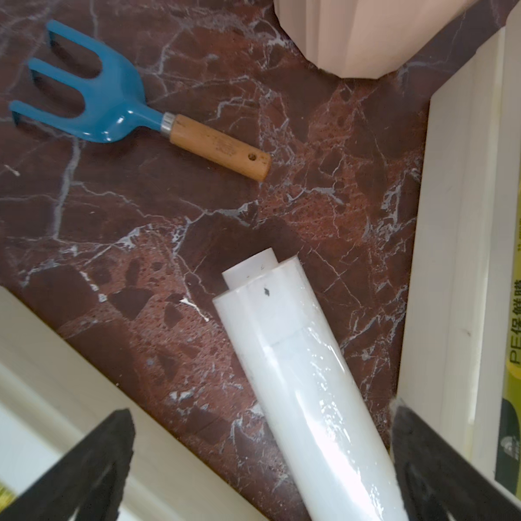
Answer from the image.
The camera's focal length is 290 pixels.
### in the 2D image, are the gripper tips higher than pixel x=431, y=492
Yes.

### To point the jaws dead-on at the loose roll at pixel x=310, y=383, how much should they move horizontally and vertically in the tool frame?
0.032 m right and 0.061 m down.

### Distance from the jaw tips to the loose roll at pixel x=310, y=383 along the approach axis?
0.070 m.

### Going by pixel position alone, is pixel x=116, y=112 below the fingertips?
No.

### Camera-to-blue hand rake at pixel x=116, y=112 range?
0.217 m.

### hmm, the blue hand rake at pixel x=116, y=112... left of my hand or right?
Left.

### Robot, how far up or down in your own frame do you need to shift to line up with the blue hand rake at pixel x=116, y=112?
0.081 m up.

